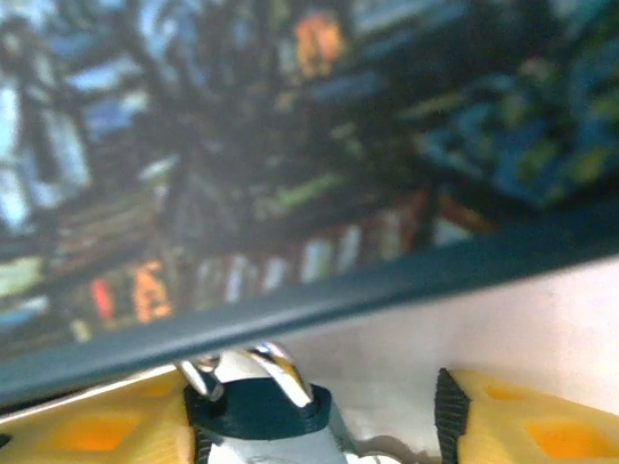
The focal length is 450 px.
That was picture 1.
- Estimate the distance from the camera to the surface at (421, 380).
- around 96 mm
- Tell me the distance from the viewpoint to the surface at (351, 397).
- around 101 mm
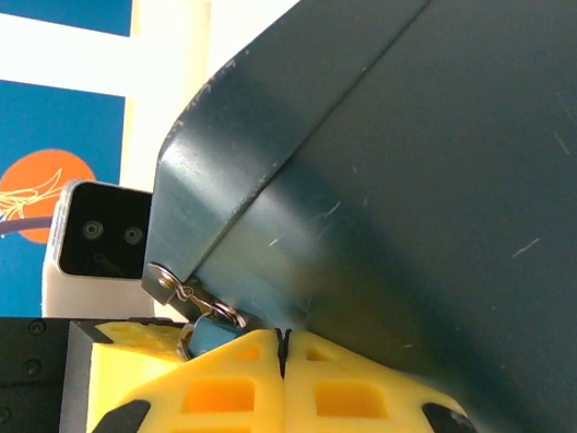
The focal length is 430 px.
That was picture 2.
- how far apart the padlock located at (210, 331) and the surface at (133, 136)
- around 710 mm
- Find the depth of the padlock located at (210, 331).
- around 128 mm
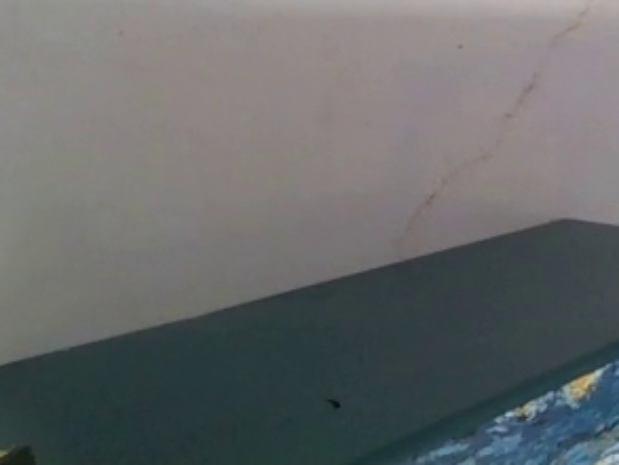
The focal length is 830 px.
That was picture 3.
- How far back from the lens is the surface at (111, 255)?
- around 158 mm
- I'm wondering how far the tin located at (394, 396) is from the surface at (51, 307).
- around 70 mm
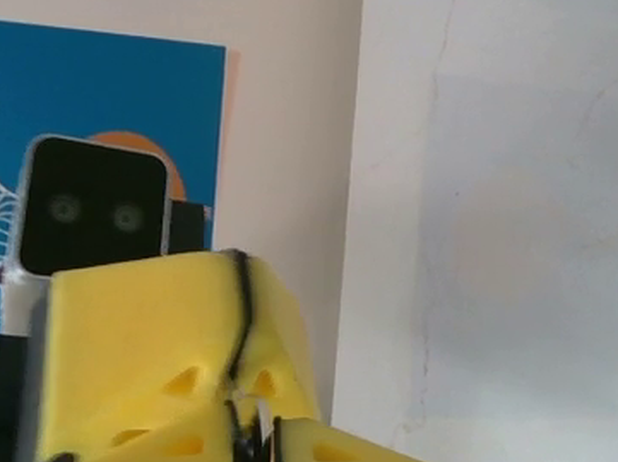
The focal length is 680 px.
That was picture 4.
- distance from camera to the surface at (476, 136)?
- around 466 mm
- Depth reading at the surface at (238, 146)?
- around 749 mm
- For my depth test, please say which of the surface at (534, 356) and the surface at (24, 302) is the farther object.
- the surface at (534, 356)
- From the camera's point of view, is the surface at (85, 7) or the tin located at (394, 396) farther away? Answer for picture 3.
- the surface at (85, 7)
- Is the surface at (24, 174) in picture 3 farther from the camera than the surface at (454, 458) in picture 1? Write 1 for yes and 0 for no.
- 1
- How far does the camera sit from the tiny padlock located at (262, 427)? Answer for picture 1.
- around 79 mm
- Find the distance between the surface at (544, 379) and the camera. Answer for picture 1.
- around 88 mm
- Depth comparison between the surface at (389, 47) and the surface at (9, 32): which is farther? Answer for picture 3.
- the surface at (389, 47)
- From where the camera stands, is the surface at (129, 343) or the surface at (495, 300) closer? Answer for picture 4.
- the surface at (129, 343)
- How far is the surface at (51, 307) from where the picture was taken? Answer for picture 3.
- around 153 mm
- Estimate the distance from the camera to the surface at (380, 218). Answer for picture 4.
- around 619 mm
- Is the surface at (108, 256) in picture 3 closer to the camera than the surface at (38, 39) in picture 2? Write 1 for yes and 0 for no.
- 1
